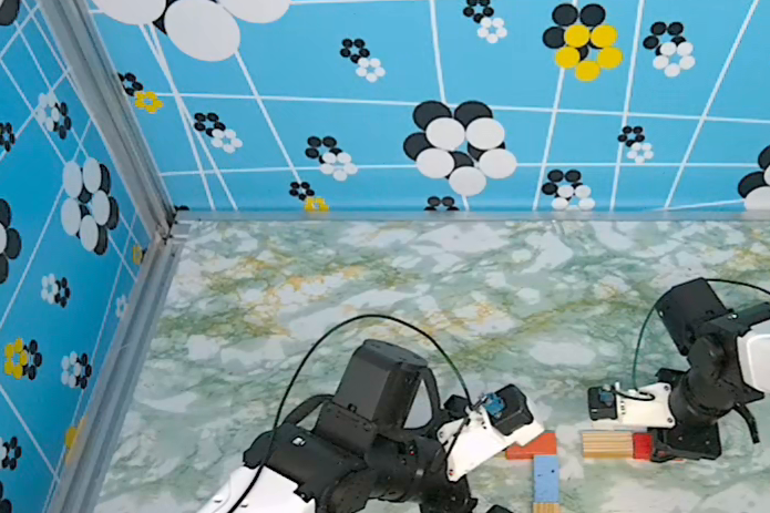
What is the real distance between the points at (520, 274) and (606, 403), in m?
0.330
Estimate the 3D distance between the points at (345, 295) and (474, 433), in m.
0.505
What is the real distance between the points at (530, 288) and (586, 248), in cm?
11.4
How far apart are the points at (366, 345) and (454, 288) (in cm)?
48.4
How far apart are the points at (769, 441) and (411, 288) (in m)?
0.513
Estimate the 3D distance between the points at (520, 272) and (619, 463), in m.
0.322
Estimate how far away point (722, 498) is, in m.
0.948
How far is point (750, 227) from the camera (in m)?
1.218
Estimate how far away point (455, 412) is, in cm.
75.4
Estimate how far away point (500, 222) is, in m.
1.227
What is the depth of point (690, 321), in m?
0.831
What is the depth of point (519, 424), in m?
0.687
